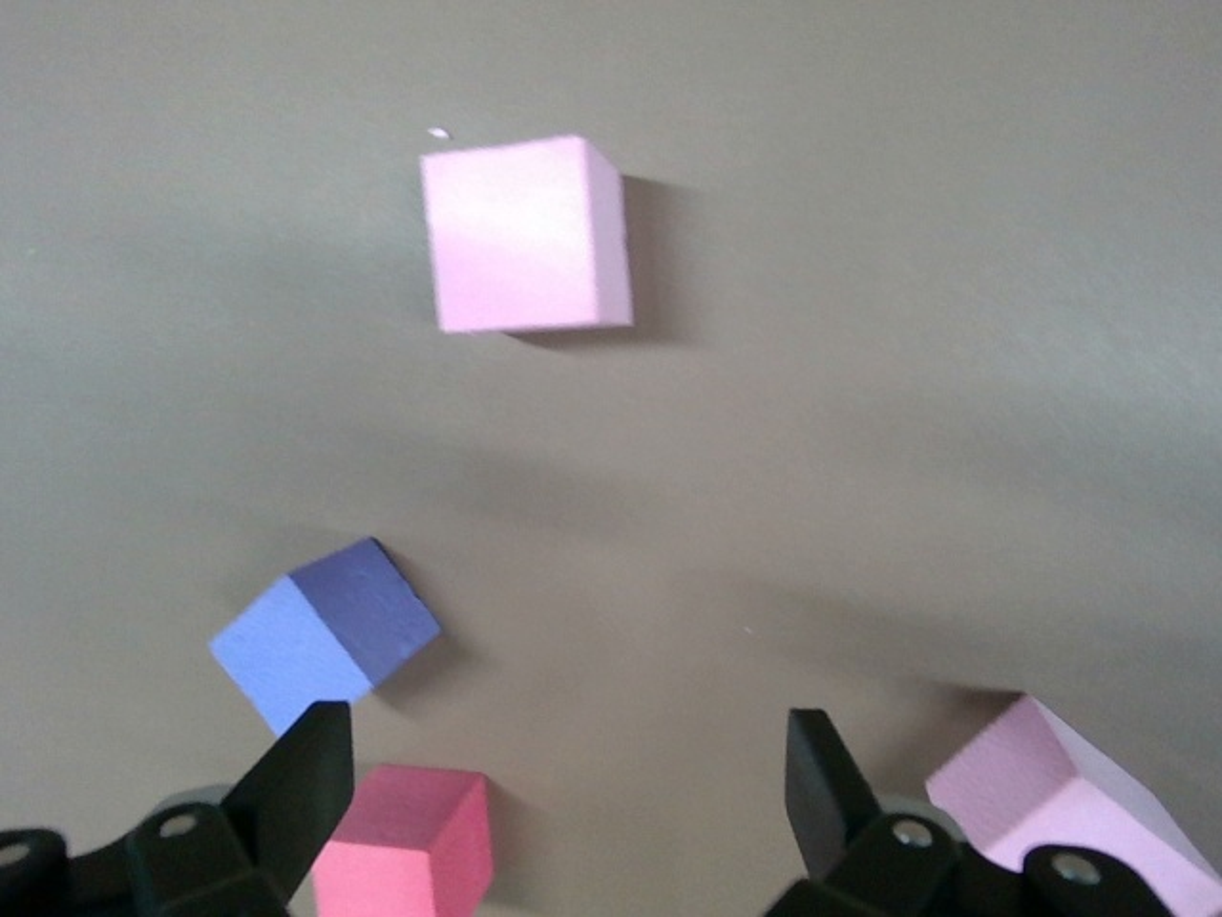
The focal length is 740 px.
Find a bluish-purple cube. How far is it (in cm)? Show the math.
Position in the image: (337, 621)
Opposite edges: (280, 578), (367, 692)
Apparent span = sqrt((367 - 280)^2 + (692 - 578)^2) = 143 px
Real span: about 5.9 cm
Depth = focal length * real span / apparent span = 740 * 5.9 / 143 = 30.5 cm
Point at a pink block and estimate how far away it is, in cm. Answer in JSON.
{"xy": [409, 851], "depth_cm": 31.6}
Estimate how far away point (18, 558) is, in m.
0.42
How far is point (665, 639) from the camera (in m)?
0.34
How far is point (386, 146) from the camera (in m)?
0.32
